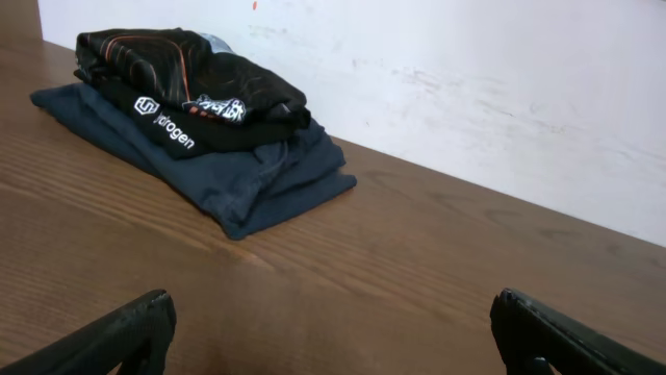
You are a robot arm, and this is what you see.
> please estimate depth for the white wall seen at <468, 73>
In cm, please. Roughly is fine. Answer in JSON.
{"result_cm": 53}
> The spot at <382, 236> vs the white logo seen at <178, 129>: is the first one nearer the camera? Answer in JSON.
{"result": false}
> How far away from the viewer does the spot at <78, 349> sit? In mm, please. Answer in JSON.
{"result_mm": 61}
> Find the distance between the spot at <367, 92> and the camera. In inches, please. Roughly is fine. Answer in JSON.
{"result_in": 22}
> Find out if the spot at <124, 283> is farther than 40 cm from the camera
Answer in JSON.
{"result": false}
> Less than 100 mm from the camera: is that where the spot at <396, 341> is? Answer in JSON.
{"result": false}
